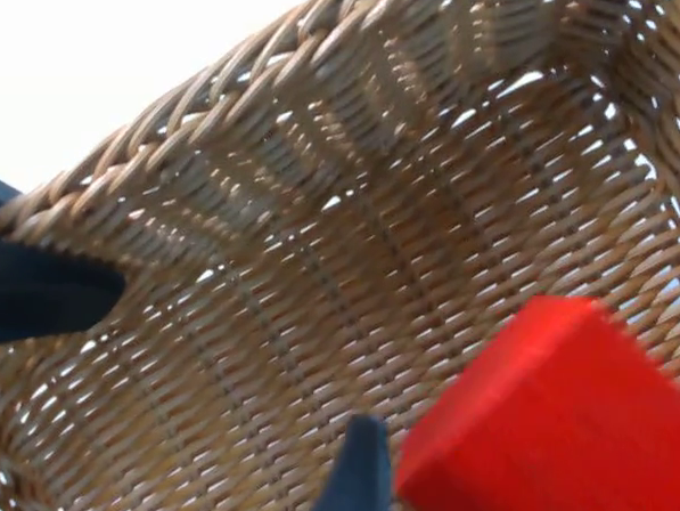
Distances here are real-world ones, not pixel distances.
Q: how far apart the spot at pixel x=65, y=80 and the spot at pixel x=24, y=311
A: My estimate is 163 millimeters.
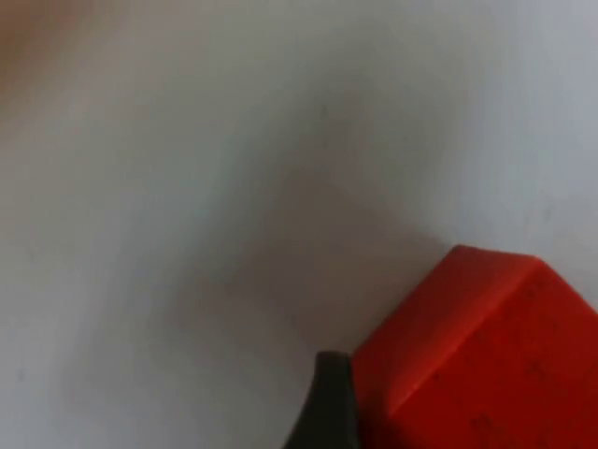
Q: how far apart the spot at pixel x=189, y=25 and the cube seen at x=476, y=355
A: My estimate is 116 millimeters.
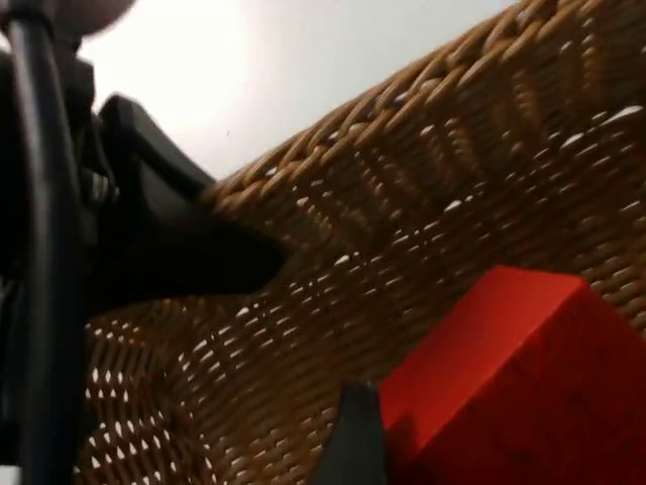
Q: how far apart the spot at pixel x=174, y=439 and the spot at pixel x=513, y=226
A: My estimate is 163 millimeters.
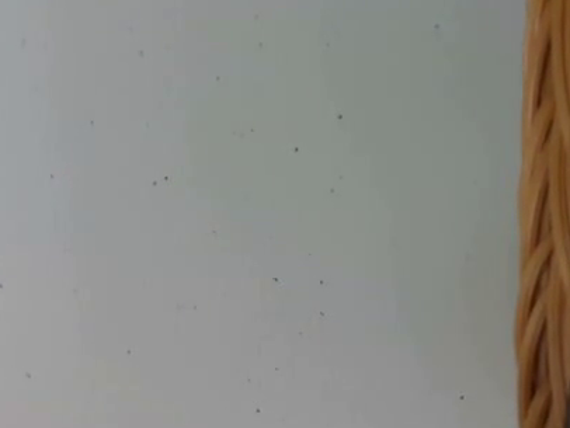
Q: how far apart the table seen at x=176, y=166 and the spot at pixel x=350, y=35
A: My estimate is 57 millimeters.
